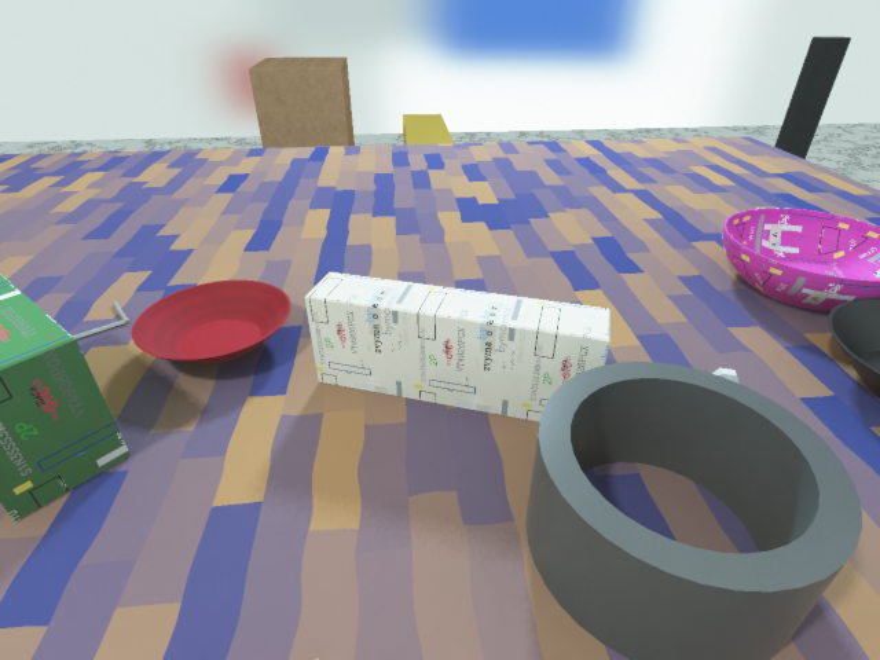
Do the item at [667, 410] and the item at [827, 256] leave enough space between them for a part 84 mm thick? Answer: yes
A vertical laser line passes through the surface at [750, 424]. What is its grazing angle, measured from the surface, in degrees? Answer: 0
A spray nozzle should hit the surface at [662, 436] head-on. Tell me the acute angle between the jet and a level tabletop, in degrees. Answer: 0
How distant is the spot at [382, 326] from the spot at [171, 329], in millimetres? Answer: 141
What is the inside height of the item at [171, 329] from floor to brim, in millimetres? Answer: 16
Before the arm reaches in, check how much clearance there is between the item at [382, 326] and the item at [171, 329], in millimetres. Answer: 27
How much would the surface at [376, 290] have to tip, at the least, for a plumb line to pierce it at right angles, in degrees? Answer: 0
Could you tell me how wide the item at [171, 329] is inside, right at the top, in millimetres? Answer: 81
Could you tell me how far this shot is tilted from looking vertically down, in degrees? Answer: 56
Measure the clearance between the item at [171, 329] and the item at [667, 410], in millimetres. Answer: 154
